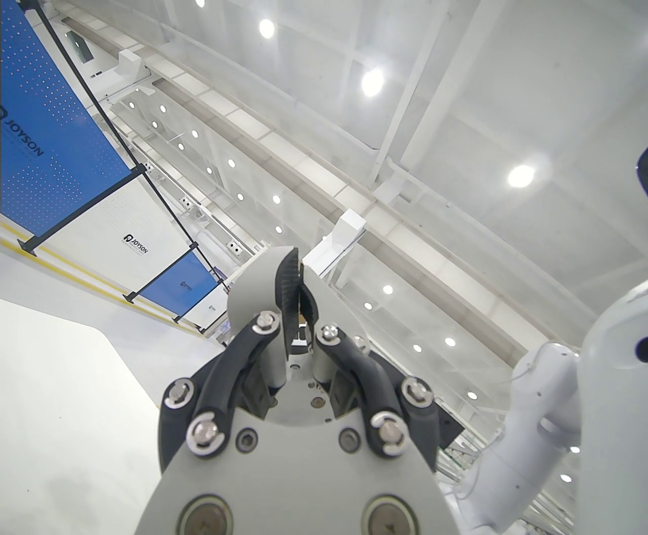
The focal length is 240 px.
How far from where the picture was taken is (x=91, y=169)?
1.78m

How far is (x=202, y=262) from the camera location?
374.0 centimetres

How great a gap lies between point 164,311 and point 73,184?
252.9 cm

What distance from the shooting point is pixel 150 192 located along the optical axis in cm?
231.2

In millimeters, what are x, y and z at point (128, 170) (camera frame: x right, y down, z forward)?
(-1535, -859, 2010)

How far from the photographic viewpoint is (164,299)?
3610mm

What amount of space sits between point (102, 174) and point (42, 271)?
2.891 ft

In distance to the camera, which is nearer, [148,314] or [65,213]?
[65,213]

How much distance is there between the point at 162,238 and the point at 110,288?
0.81m

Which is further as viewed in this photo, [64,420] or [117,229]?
[117,229]

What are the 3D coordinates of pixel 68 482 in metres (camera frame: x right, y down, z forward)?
(-0.273, 0.243, 0.239)

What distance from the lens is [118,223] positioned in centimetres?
226.6

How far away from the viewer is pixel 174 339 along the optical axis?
10.892 ft

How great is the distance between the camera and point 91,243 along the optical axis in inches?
86.22

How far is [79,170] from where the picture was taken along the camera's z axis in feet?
5.61

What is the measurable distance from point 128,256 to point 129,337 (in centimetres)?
92.1

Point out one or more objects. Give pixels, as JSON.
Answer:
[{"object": "key", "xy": [302, 264]}]
